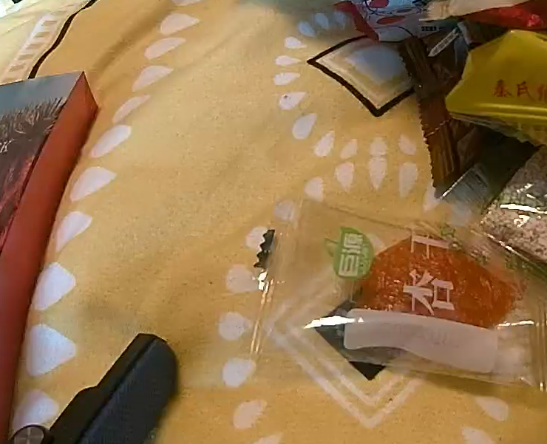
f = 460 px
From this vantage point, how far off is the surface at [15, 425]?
The surface at [15, 425] sits 10.1 centimetres from the camera.
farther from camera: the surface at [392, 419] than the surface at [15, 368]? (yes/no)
no
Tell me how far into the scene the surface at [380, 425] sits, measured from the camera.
The distance from the camera to the surface at [380, 425] is 8.6 centimetres.
